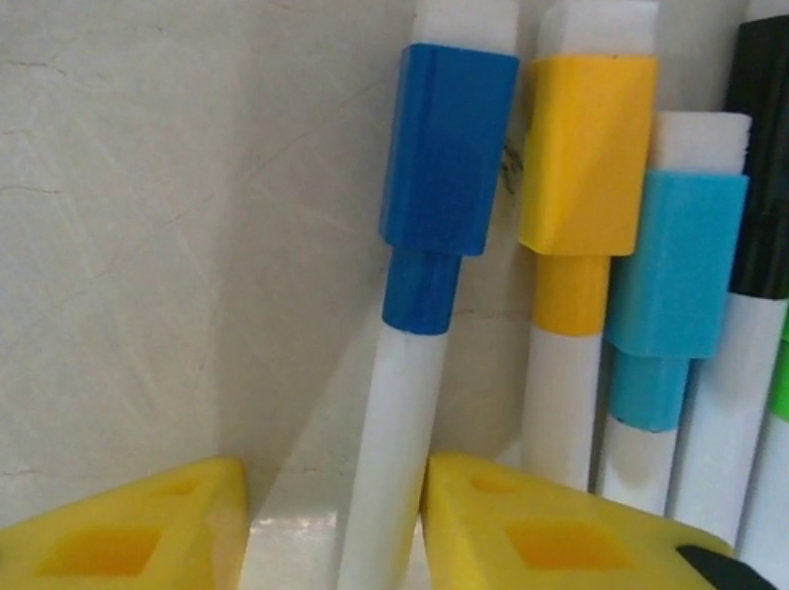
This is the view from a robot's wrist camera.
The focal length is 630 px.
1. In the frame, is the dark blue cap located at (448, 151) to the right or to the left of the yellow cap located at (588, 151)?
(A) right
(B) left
B
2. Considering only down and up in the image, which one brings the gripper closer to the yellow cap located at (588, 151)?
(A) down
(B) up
B
